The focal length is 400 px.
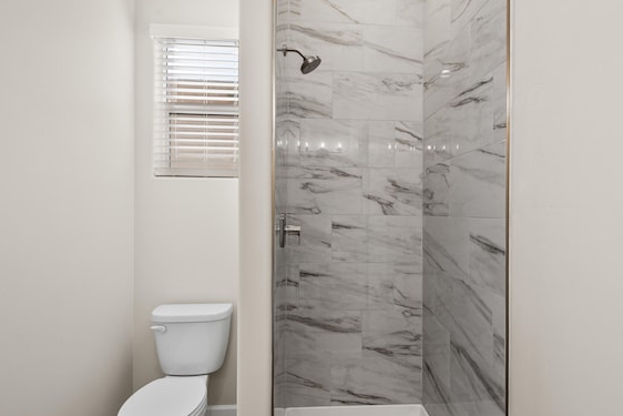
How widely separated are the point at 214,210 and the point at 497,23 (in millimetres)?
1619

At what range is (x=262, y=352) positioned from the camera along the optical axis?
4.29ft

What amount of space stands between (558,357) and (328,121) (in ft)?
5.03

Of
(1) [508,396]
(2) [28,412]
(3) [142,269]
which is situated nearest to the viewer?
(1) [508,396]

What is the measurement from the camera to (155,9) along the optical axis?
2247mm

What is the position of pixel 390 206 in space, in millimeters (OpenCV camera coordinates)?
(431, -7, 2158)

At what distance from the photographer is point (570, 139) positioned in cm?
91

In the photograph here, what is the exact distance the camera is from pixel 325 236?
216cm

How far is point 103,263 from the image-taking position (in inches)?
75.6

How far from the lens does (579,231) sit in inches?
34.8

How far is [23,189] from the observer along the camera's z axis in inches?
55.7

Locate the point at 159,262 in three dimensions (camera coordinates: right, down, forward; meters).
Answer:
(-0.85, 0.30, 2.25)

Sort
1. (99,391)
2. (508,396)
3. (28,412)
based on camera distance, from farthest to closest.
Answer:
(99,391) → (28,412) → (508,396)

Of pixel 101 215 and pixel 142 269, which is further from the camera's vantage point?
pixel 142 269

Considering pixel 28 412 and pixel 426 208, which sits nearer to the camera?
pixel 28 412

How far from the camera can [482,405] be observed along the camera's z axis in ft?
4.62

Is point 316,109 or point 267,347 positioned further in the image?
point 316,109

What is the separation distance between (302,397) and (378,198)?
1153mm

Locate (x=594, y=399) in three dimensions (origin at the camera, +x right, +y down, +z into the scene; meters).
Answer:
(0.61, 0.41, 0.84)

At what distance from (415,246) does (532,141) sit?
3.84 feet

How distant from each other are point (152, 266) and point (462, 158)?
1.71 m

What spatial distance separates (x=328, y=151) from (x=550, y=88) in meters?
1.27

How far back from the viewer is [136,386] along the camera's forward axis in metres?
2.26
